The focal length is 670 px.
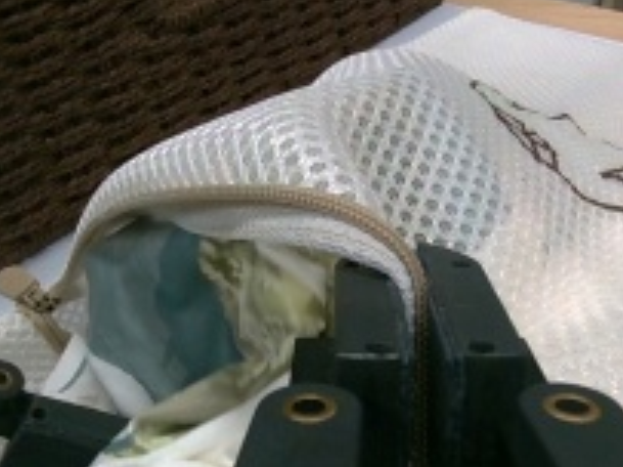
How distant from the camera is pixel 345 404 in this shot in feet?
0.228

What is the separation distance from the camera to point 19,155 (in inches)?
10.74

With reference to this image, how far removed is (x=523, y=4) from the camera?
17.68 inches

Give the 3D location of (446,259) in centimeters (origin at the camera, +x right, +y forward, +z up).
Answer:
(2.2, 10.6, -0.4)

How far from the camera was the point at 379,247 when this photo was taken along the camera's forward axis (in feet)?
0.320

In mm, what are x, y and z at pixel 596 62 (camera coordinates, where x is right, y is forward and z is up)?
(158, 362, 94)

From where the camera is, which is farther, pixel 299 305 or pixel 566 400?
pixel 299 305

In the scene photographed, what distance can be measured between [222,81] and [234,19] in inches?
1.17

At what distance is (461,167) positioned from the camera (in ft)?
0.529

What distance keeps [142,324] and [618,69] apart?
0.997 feet

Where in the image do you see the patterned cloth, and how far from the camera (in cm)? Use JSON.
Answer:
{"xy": [158, 296], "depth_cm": 15.2}

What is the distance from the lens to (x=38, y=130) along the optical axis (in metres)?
0.274

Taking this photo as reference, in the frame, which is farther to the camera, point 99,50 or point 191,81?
point 191,81

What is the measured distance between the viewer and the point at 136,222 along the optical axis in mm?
145

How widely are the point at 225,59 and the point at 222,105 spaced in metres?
0.023

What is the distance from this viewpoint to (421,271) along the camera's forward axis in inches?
3.83

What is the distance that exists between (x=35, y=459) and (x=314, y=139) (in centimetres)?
8.5

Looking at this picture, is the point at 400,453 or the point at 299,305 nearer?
the point at 400,453
